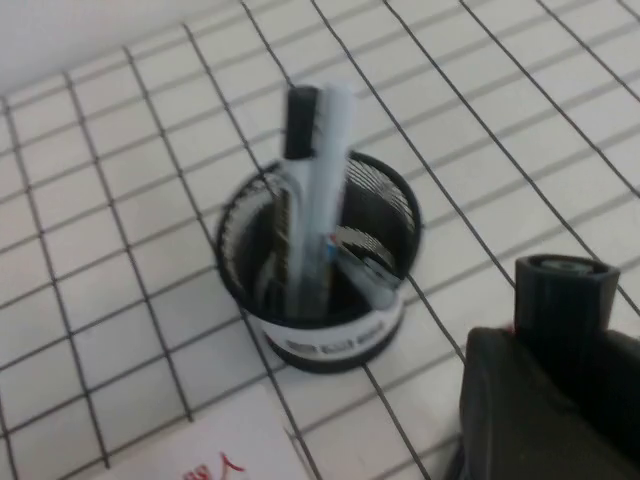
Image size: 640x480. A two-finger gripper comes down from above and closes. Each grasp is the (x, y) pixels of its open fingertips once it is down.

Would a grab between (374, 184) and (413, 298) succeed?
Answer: No

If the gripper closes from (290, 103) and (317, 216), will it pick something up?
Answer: Yes

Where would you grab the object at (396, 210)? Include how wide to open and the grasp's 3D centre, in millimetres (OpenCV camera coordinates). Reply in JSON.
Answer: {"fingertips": [[264, 133], [387, 137]], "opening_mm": 58, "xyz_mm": [5, -53, 283]}

